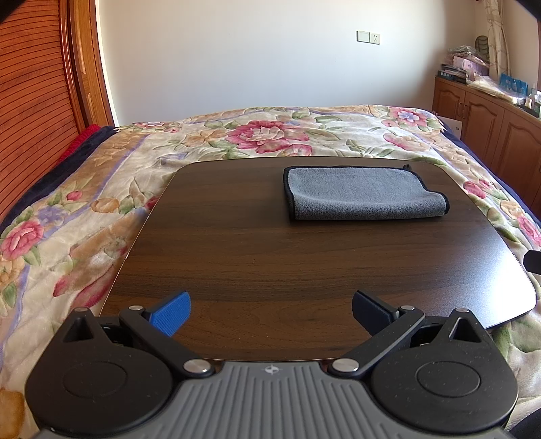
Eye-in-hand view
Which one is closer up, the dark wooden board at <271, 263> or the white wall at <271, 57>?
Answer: dark wooden board
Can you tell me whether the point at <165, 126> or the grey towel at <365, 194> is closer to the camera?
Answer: grey towel at <365, 194>
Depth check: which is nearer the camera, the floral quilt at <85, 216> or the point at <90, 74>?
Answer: floral quilt at <85, 216>
